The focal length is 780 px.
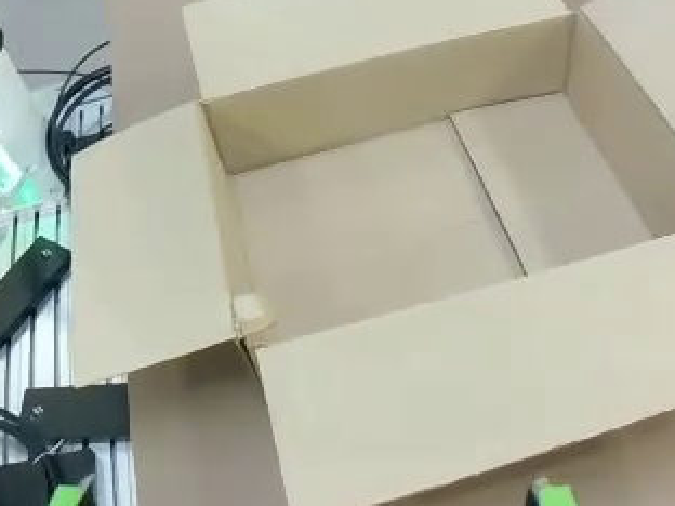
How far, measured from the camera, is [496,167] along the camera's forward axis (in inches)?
27.25

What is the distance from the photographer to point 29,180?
3.085ft

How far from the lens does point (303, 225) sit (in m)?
0.676

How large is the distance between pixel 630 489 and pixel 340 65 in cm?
41.2

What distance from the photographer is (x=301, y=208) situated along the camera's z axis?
2.256 feet

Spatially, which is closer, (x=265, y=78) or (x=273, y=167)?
(x=265, y=78)

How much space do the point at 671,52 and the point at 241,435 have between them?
0.463 meters

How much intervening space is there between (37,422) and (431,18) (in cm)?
55.1

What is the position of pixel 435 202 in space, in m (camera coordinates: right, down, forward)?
(0.087, -0.045, 0.678)

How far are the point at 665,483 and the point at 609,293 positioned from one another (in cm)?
15.1

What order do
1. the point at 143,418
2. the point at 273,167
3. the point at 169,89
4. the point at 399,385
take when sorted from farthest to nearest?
the point at 169,89
the point at 273,167
the point at 143,418
the point at 399,385

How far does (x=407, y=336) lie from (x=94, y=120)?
65.2 cm

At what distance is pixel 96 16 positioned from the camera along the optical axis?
95.77 inches

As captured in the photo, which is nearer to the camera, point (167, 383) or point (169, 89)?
point (167, 383)

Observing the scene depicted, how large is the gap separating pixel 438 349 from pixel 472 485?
12.0cm

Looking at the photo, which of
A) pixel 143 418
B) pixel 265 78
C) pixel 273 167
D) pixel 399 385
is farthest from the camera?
pixel 273 167

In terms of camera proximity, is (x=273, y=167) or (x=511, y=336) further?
(x=273, y=167)

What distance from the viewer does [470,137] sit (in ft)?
2.357

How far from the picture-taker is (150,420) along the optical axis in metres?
0.578

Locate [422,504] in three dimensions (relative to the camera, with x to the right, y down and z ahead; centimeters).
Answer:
(6.2, 17.5, 51.8)

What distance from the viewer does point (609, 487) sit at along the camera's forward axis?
509mm

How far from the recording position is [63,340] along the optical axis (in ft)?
2.659

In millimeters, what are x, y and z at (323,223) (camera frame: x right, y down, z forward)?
(-12, -26, 676)
